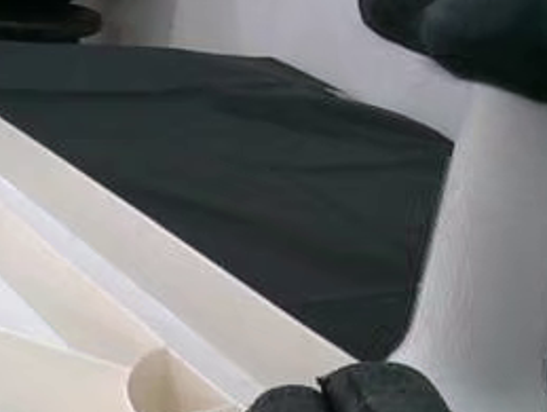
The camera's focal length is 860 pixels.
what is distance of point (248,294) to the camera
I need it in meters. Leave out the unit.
0.282
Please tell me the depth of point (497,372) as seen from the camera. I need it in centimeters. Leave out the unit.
21.0
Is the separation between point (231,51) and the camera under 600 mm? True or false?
False.
